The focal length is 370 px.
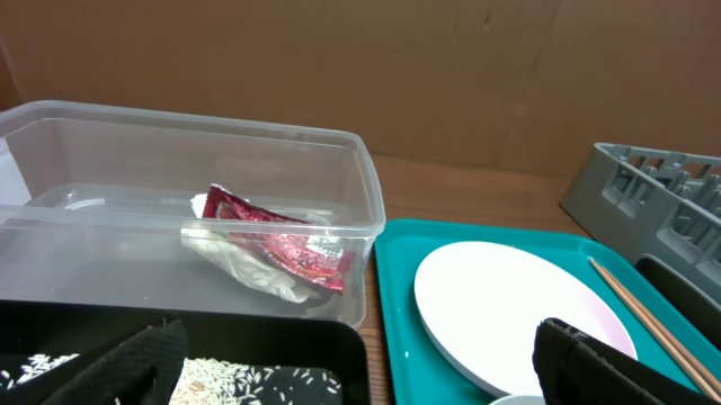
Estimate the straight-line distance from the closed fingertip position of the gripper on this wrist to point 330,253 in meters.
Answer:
0.155

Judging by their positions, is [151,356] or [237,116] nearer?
[151,356]

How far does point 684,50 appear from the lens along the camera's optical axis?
56.4cm

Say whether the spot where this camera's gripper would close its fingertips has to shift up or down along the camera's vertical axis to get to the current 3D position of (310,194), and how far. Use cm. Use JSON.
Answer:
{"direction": "up", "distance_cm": 4.5}

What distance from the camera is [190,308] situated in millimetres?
260

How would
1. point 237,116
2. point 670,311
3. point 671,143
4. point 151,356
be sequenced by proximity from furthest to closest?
1. point 671,143
2. point 237,116
3. point 670,311
4. point 151,356

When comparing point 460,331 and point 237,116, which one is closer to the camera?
point 460,331

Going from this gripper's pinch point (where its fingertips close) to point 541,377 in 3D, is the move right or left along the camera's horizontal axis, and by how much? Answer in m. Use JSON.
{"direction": "right", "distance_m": 0.047}

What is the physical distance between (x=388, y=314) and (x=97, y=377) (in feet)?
0.851

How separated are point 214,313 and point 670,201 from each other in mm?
477

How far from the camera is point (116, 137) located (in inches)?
14.29

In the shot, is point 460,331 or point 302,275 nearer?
point 302,275

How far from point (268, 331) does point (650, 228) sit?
441 millimetres

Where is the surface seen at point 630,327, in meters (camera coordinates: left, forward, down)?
(-0.261, 0.352, 0.121)

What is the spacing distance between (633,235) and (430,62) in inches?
14.15

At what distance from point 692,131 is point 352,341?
739 mm

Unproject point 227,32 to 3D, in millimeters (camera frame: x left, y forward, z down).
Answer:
(195, 525, -249)

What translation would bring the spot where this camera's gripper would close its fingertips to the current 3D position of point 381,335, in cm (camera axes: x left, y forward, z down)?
(-1.7, 20.8, 7.6)

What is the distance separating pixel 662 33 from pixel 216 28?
666 mm

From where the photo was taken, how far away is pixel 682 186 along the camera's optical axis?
1.839 ft

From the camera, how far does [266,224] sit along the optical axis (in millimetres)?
230

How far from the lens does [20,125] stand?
318mm

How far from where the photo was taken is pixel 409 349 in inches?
11.61

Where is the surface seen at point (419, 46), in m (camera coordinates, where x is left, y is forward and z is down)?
(-0.086, 0.543, -0.234)

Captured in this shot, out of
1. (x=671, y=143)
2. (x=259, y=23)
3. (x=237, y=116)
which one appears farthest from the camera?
(x=671, y=143)

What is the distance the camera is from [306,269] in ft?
0.848

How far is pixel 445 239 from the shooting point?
1.429 ft
